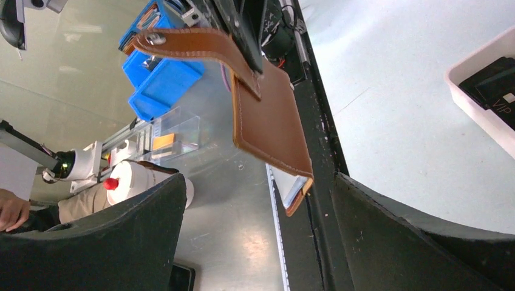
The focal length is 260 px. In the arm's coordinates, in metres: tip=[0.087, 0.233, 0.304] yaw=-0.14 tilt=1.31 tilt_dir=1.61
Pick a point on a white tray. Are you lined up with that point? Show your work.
White tray: pixel (499, 48)
Spot straight below the gripper: (371, 220)
Error right in the picture ~ 0.182 m
Error up in the picture ~ 0.185 m
Picture right, in the arm's axes = (cos(yaw), sin(yaw)) = (cos(-0.14), sin(-0.14)) = (0.990, -0.140)
Picture up, in the arm's axes = (-sin(yaw), cos(yaw)) = (0.140, 0.990)
Move = error right * picture right + error up * picture up = 0.182 * (0.990, -0.140) + 0.185 * (0.140, 0.990) = (0.206, 0.158) m
Goal = tip + move = (0.087, 0.233) + (0.206, 0.158) = (0.293, 0.391) m
Length of the move = sqrt(0.206**2 + 0.158**2) = 0.260 m
Lined up (within 0.02 m)? 0.260 >= 0.02, so no
